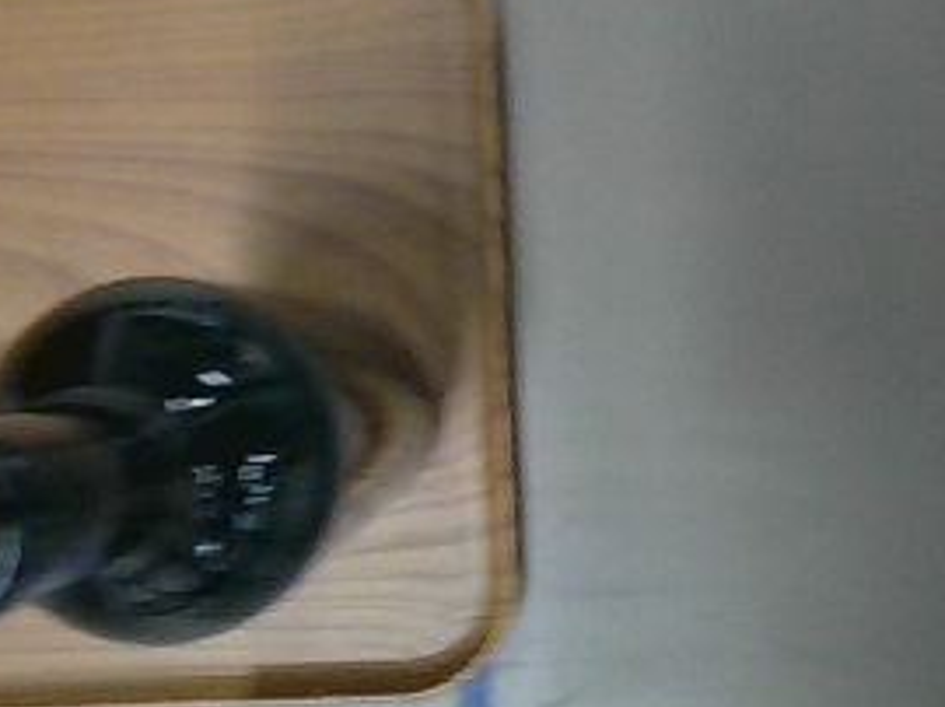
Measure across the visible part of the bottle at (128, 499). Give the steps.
Real size ≈ 7.0 cm
Edge pixels: (13, 351), (230, 629)
Size in the image = √((230 - 13)² + (629 - 351)²) = 353 px
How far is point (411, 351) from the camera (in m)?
0.47
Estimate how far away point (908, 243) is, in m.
0.46
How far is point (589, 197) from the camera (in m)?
0.46
